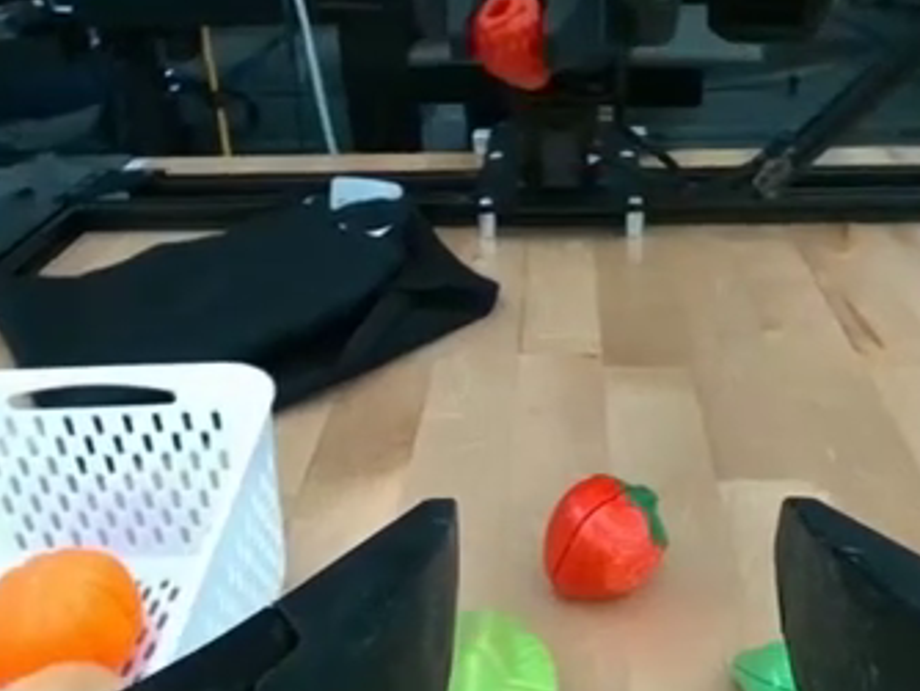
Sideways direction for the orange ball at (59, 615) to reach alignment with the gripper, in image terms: right.
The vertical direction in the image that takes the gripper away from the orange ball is up.
